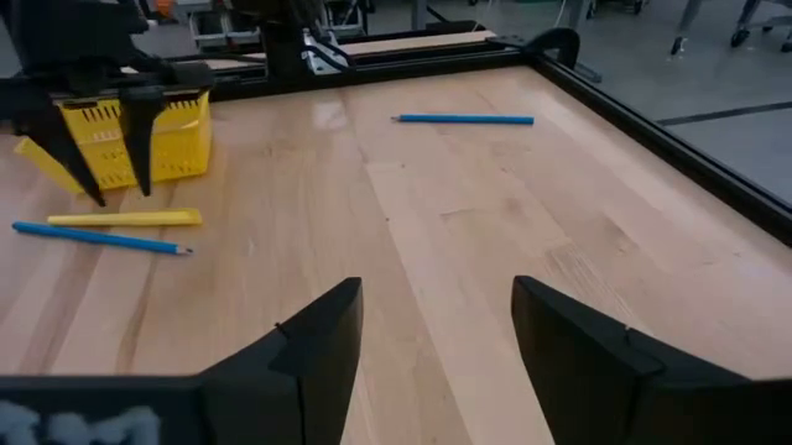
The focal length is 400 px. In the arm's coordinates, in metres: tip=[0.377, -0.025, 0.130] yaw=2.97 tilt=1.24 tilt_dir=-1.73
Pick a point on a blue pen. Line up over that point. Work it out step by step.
Blue pen: pixel (29, 228)
Where the gripper would land: below the picture
Error right in the picture ≈ -0.334 m
Error up in the picture ≈ 0.185 m
Picture right, in the arm's axes = (cos(yaw), sin(yaw)) = (cos(2.97), sin(2.97)) = (-0.985, 0.171)
Picture up, in the arm's axes = (-sin(yaw), cos(yaw)) = (-0.171, -0.985)
Move = error right × picture right + error up × picture up = -0.334 × (-0.985, 0.171) + 0.185 × (-0.171, -0.985) = (0.297, -0.239) m
Goal = tip + move = (0.377, -0.025) + (0.297, -0.239) = (0.674, -0.264) m
Distance to move = √(0.297² + (-0.239)²) = 0.381 m
Lined up before moving (within 0.02 m)? 0.381 ≥ 0.02, so no
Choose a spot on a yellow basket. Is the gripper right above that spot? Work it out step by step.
Yellow basket: pixel (188, 161)
Where the gripper would land: below the picture
Error right in the picture ≈ -0.222 m
Error up in the picture ≈ 0.265 m
Picture right, in the arm's axes = (cos(yaw), sin(yaw)) = (cos(2.97), sin(2.97)) = (-0.985, 0.171)
Picture up, in the arm's axes = (-sin(yaw), cos(yaw)) = (-0.171, -0.985)
Move = error right × picture right + error up × picture up = -0.222 × (-0.985, 0.171) + 0.265 × (-0.171, -0.985) = (0.173, -0.299) m
Goal = tip + move = (0.377, -0.025) + (0.173, -0.299) = (0.550, -0.324) m
Distance to move = √(0.173² + (-0.299)²) = 0.345 m
Lined up (within 0.02 m)? 0.345 ≥ 0.02, so no
